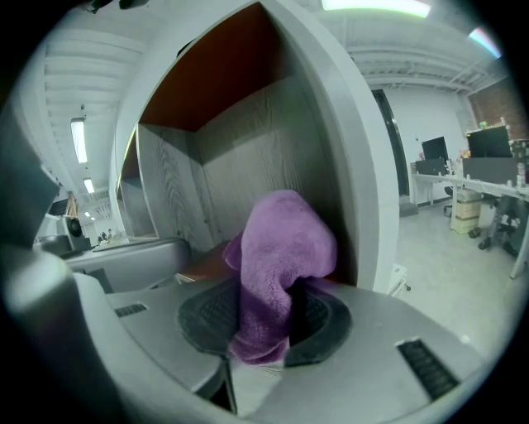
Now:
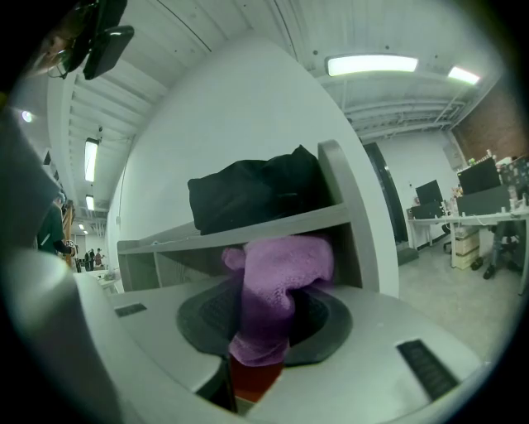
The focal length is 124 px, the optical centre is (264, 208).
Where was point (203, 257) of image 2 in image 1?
[182, 140]
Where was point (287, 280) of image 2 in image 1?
moved
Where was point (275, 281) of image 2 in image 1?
moved
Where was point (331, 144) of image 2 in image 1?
moved
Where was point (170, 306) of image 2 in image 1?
on the gripper
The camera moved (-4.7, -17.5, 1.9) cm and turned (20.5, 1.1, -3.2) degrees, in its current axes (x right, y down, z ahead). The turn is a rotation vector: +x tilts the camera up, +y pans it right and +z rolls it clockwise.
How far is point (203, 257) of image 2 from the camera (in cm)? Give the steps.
Same point in image 1: (182, 140)
Lens distortion: too large to triangulate
Depth by eye ~ 23.6 cm
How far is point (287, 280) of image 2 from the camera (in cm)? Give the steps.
Same point in image 1: it moved, so can't triangulate
Depth by eye ~ 7.5 cm
